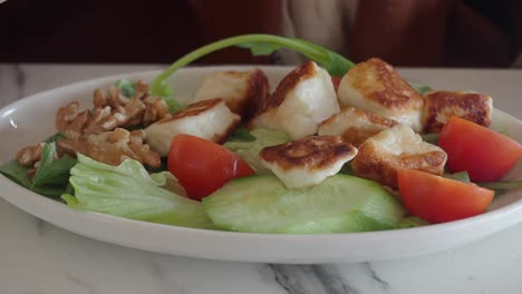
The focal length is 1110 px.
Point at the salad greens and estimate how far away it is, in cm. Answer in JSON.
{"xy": [255, 49], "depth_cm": 58.1}
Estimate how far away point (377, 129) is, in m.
0.49
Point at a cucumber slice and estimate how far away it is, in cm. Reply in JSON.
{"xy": [303, 205], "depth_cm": 43.9}
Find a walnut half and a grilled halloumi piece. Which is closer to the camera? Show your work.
Walnut half: at (113, 147), depth: about 50.7 cm
Grilled halloumi piece: at (307, 159), depth: about 44.7 cm
Comparison: 44.7 < 50.7
Closer to the camera: grilled halloumi piece
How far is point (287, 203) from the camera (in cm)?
44.0
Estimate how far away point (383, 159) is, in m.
0.47
